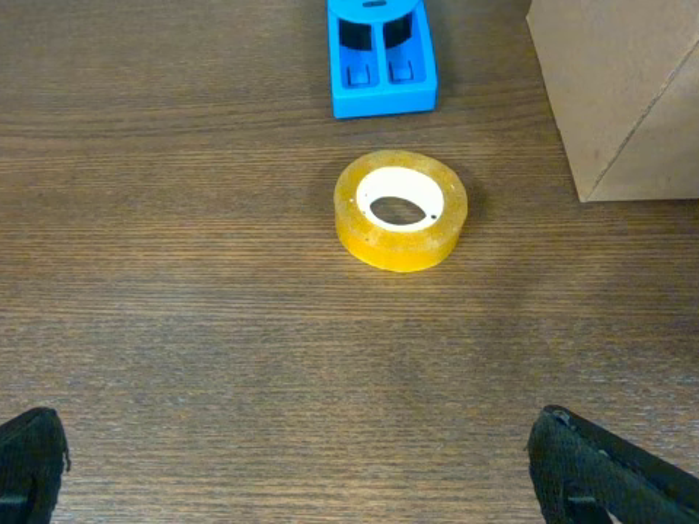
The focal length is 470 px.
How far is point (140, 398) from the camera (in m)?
0.19
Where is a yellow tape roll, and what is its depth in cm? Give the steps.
Location: (407, 248)
Edges: (335, 211), (466, 211)
Apparent size = 466 - 335 = 131 px
Physical size ≈ 5.5 cm
Distance from the camera = focal length * physical size / apparent size = 470 * 5.5 / 131 = 19.7 cm
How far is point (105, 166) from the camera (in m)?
0.26
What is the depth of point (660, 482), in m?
0.06
